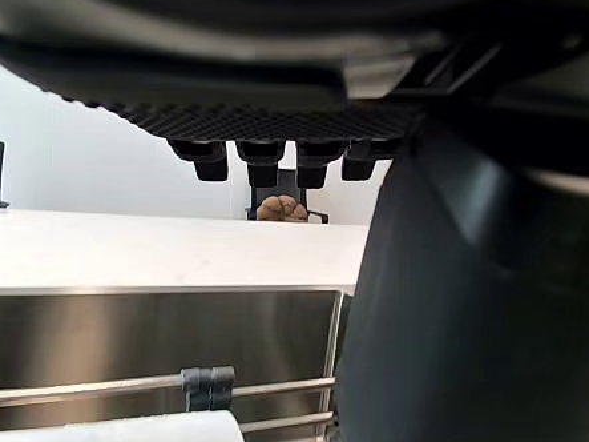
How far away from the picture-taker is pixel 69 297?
35.9 centimetres

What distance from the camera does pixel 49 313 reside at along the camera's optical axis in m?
0.351

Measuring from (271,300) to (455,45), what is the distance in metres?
0.403

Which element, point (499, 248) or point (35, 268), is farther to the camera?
point (35, 268)

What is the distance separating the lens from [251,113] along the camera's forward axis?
0.061 meters

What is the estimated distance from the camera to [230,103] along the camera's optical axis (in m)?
0.057

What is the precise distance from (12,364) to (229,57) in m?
0.401

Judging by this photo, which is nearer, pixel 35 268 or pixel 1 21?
pixel 1 21

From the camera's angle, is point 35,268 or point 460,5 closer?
point 460,5

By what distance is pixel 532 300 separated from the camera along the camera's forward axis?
0.049m

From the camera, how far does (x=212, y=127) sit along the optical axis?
0.069 metres

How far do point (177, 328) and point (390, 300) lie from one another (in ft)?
1.214

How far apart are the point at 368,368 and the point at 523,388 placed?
0.021 m

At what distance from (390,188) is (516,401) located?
34mm

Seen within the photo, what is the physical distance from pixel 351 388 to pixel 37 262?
0.535 metres

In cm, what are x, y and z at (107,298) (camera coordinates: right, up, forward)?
(-17.8, -7.3, 37.0)

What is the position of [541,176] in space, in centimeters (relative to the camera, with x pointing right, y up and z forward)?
(2.7, 0.5, 4.7)

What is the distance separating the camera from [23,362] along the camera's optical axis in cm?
33.9

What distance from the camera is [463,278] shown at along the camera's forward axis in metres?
0.051

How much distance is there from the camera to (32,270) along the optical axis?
0.458 metres

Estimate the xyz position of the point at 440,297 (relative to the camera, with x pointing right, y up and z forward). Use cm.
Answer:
(2.0, -1.0, 5.4)
